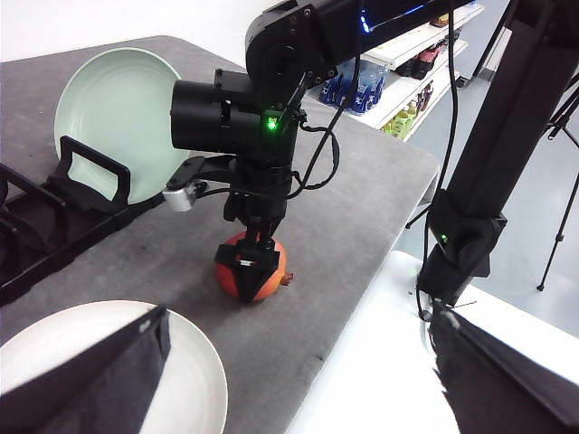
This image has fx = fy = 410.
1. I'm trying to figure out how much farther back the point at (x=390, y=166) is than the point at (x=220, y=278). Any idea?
37.7 cm
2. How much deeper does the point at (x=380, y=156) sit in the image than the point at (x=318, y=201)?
17.9 cm
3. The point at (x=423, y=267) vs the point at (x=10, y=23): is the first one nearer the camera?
yes
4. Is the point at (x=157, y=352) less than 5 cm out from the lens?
no
